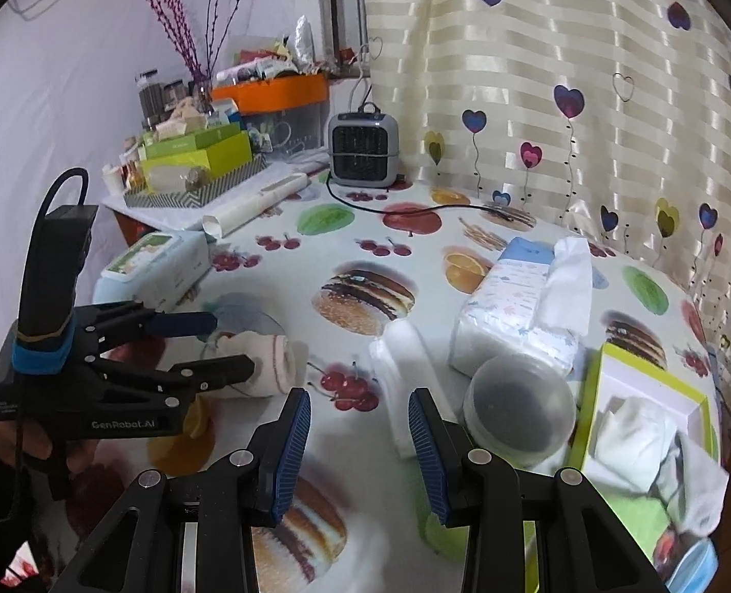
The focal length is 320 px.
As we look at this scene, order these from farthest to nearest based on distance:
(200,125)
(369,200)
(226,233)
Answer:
1. (200,125)
2. (369,200)
3. (226,233)

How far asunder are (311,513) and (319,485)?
21mm

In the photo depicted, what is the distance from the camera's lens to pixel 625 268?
0.352 m

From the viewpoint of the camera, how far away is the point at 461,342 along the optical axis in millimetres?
219

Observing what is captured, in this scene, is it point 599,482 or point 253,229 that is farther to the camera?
point 253,229

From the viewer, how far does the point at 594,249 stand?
388 millimetres

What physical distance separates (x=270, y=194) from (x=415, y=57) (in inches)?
15.11

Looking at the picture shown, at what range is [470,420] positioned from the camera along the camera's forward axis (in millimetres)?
155

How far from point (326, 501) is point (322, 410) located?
7.0 centimetres

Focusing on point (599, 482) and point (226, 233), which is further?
point (226, 233)

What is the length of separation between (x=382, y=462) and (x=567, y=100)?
64.3 centimetres

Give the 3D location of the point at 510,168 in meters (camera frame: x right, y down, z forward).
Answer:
(0.277, -0.248, 0.523)

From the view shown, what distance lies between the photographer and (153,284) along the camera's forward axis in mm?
268

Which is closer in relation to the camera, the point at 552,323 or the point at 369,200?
the point at 552,323

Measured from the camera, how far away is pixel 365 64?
2.064 ft

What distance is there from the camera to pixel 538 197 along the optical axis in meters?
0.533

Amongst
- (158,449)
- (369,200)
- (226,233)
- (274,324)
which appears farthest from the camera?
(369,200)

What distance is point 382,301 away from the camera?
30.7 centimetres

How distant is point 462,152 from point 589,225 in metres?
0.296

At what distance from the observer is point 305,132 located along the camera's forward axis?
28.89 inches

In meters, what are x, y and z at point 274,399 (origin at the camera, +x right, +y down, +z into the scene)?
(-0.070, 0.078, 0.226)

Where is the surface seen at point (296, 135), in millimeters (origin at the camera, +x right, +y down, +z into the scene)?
(-172, -413, 715)

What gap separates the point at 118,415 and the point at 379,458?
16.0 centimetres
